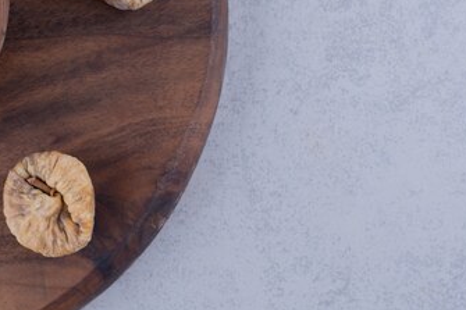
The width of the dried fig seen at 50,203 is 3.7 centimeters.
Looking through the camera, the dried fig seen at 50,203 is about 58.7 centimeters away.
